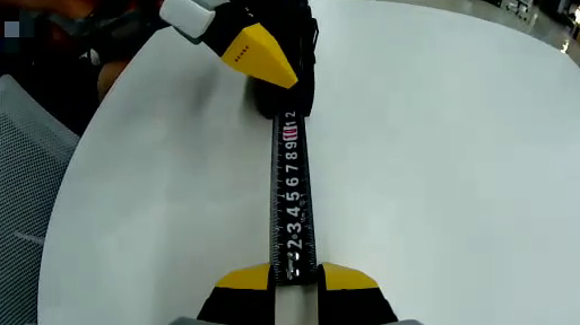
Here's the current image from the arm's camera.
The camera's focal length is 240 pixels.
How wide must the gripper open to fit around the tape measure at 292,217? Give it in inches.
0.9 in
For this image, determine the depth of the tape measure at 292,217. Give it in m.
0.127 m
